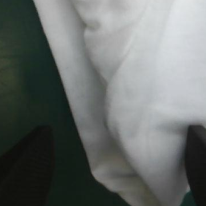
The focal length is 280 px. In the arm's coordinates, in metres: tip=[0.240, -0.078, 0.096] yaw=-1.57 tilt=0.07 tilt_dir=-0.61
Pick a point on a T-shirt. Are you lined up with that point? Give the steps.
T-shirt: pixel (167, 62)
Where the gripper would land: (123, 145)
Gap right in the image ≈ 0.019 m
Gap up in the image ≈ 0.035 m
Image right, in the arm's axes = (cos(yaw), sin(yaw)) = (cos(-1.57), sin(-1.57)) = (0.001, -1.000)
Image up, in the arm's axes = (-sin(yaw), cos(yaw)) = (1.000, 0.001)
Move = gap right * image right + gap up * image up = 0.019 * (0.001, -1.000) + 0.035 * (1.000, 0.001) = (0.035, -0.019) m
New position = tip + move = (0.240, -0.078) + (0.035, -0.019) = (0.275, -0.097) m
Distance to move = sqrt(0.035^2 + (-0.019)^2) = 0.040 m
Lined up (within 0.02 m)? 0.040 >= 0.02, so no
